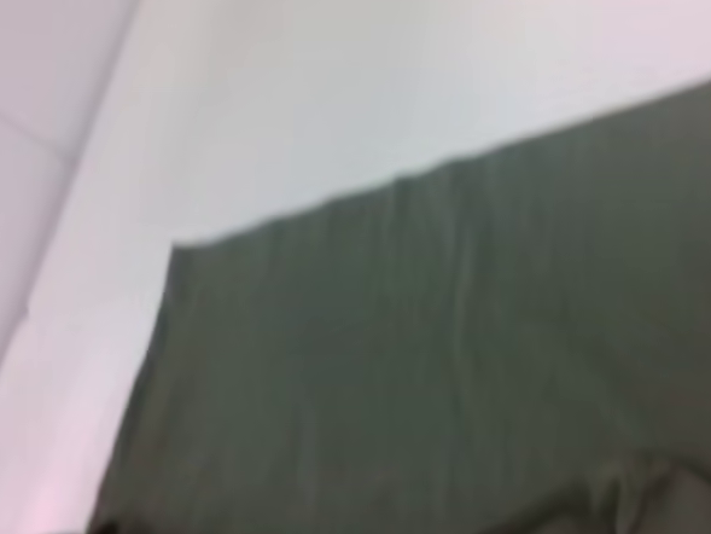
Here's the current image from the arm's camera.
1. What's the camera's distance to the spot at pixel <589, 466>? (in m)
Roughly 0.325 metres.
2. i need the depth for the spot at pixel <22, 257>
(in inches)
Roughly 37.7 inches.
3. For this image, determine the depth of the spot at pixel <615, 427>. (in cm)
About 32.5 centimetres.
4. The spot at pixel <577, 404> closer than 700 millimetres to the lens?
Yes.
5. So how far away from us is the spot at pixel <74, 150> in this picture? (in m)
1.029 metres from the camera.
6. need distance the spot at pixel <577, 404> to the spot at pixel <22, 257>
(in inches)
It comes to 32.1 inches.
